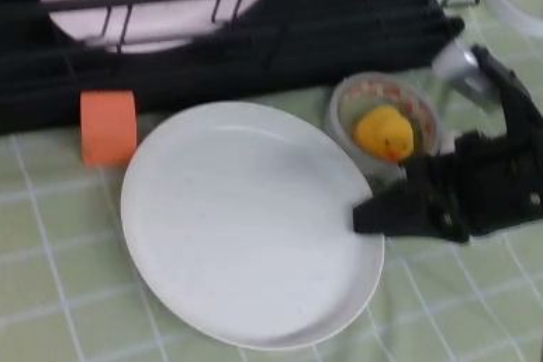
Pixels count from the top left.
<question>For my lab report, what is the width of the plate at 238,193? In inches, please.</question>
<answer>Approx. 7.6 inches</answer>
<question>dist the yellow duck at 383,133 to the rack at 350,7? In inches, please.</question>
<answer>Approx. 5.1 inches</answer>
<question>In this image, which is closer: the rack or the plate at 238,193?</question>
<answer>The plate</answer>
